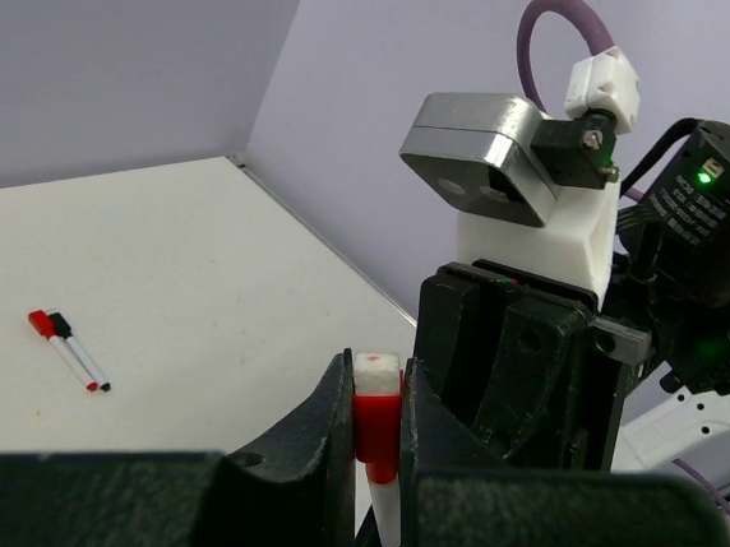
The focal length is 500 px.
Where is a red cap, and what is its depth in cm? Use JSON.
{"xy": [44, 325], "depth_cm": 51.0}
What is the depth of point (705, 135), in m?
0.18
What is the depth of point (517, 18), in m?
0.67
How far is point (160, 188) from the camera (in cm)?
75.9
